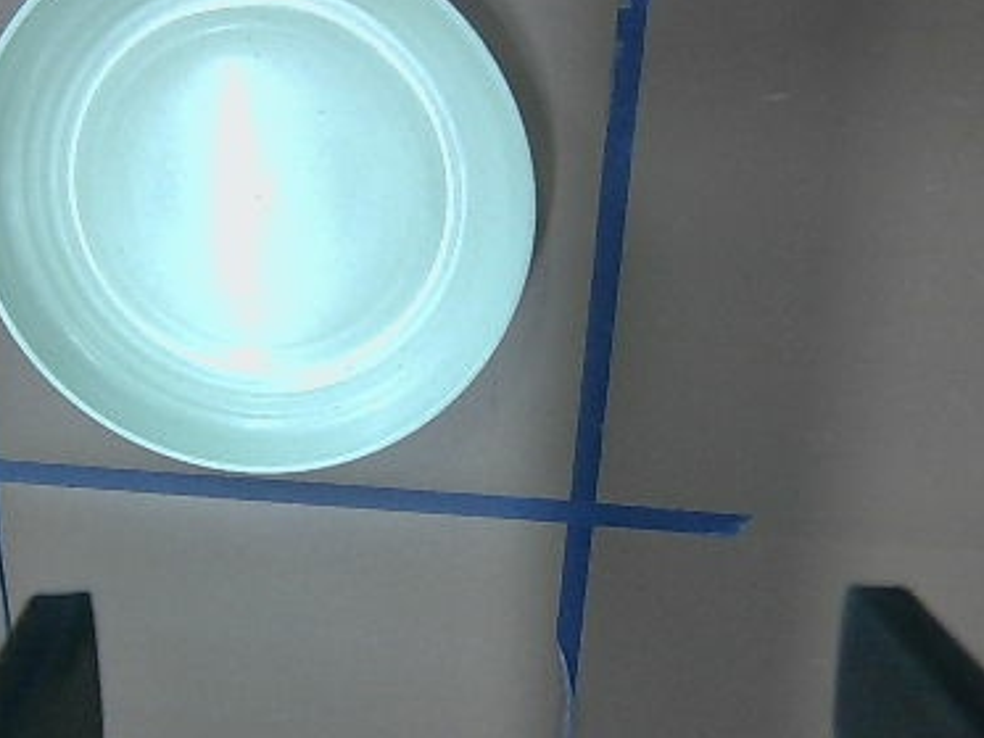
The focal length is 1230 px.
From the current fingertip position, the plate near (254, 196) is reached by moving 6.1 cm left, 2.3 cm up and 29.0 cm forward.
